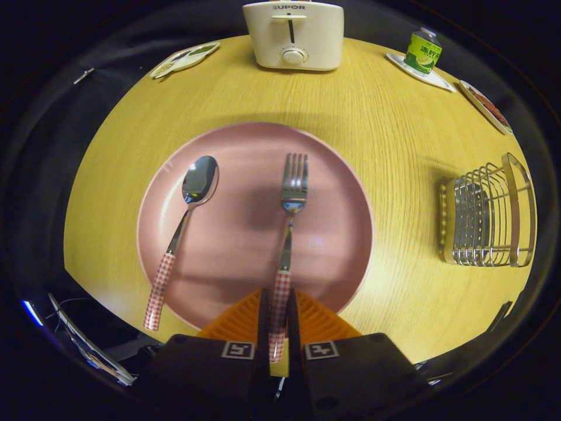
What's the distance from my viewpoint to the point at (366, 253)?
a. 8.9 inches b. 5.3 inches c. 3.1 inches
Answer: b
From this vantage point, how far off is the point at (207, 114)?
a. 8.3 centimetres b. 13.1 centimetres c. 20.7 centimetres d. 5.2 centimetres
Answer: c
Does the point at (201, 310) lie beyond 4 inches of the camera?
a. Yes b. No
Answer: a
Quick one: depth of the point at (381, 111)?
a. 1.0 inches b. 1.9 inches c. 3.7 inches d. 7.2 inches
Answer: d
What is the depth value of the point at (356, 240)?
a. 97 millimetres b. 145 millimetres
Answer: b
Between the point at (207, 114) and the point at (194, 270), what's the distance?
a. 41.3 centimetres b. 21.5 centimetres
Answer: b
